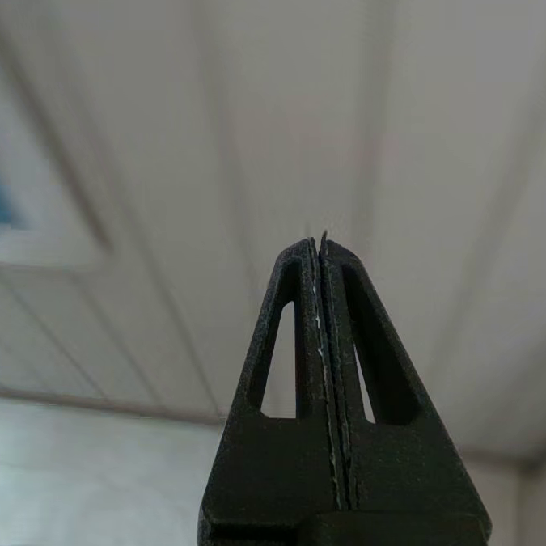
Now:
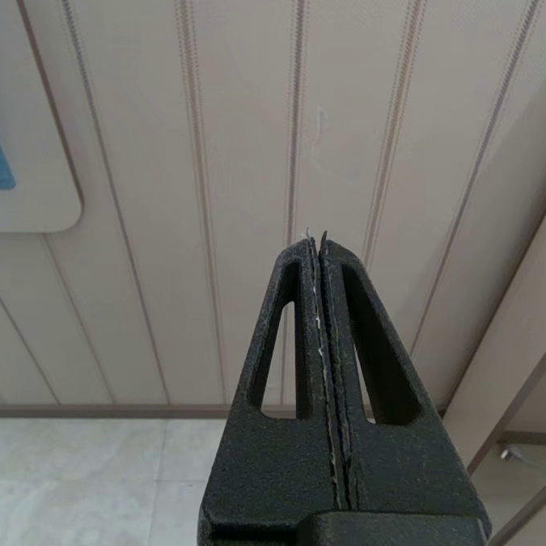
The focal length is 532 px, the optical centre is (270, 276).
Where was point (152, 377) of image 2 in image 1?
[197, 389]
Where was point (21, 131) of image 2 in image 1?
[18, 172]
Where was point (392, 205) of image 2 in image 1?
[493, 267]
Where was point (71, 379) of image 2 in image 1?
[117, 384]
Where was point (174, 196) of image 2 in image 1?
[210, 240]
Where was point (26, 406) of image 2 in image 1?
[76, 397]
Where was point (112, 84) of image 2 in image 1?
[120, 121]
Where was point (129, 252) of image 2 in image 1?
[163, 288]
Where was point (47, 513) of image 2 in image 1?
[92, 513]
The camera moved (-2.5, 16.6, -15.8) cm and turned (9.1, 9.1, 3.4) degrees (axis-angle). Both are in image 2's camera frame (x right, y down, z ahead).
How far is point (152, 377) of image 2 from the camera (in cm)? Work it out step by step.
Same point in image 1: (197, 389)
Lens distortion: small
Without the rotation = (197, 389) rotated by (-9.1, -9.1, -3.4) degrees = (112, 494)
Disparity in y = 494 − 377 = 117 px
Pixels from centre = 494 − 276 = 218 px
Depth = (focal length × move down − pixels from centre × move ahead) / disparity = (532 × 16.6 − 218 × (-15.8)) / 117 = (8831.2 − (-3444.4)) / 117 = 12275.6 / 117 = 104.9 cm
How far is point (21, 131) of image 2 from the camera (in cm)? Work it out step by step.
Same point in image 1: (18, 172)
Lens distortion: small
Without the rotation = (18, 172) rotated by (-9.1, -9.1, -3.4) degrees = (-93, 271)
Disparity in y = 271 − 131 = 140 px
Pixels from centre = 271 − 276 = -5 px
Depth = (focal length × move down − pixels from centre × move ahead) / disparity = (532 × 16.6 − (-5) × (-15.8)) / 140 = (8831.2 − 79) / 140 = 8752.2 / 140 = 62.5 cm
